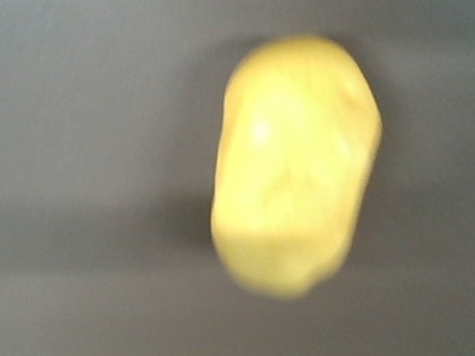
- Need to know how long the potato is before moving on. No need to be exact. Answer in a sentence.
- I'd put the potato at 10cm.
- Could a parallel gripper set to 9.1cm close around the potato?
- yep
